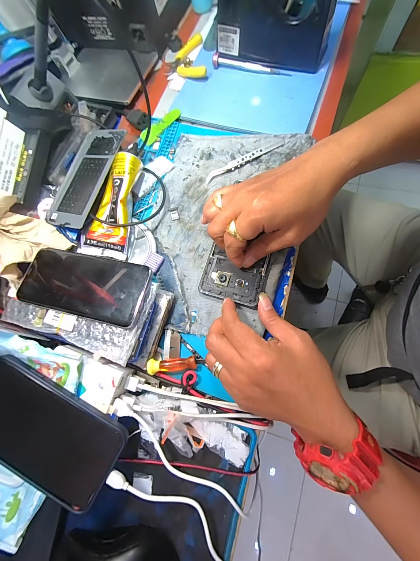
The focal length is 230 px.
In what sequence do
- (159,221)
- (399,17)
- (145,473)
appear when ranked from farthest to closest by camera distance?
(399,17) > (159,221) > (145,473)

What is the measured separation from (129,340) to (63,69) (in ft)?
1.612

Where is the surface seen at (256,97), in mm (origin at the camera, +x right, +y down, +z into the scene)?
(71, -274, 343)

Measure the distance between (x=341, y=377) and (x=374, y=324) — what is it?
13.9 cm

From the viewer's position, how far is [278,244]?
0.778 feet

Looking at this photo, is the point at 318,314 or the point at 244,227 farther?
the point at 318,314

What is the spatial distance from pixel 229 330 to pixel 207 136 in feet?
0.935

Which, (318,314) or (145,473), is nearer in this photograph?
(145,473)

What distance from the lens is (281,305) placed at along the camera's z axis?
277 millimetres

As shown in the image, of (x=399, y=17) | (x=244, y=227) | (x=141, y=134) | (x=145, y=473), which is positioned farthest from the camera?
(x=399, y=17)

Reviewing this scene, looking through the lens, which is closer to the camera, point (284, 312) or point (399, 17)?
point (284, 312)

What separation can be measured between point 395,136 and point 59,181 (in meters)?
0.413

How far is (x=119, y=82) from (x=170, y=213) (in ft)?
0.908

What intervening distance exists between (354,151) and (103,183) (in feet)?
0.959

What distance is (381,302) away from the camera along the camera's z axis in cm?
48.3

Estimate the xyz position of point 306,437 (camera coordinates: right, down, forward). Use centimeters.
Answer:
(9.2, 14.9, 21.7)

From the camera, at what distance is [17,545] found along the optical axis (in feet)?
0.692

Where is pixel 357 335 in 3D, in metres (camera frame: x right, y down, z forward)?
(0.310, 0.116, 0.481)

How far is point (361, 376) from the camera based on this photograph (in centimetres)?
40.1

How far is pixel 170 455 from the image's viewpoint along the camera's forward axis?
24.4cm

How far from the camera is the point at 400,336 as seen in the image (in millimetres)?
375

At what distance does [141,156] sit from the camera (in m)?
0.342

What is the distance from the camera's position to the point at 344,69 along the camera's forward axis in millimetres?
354
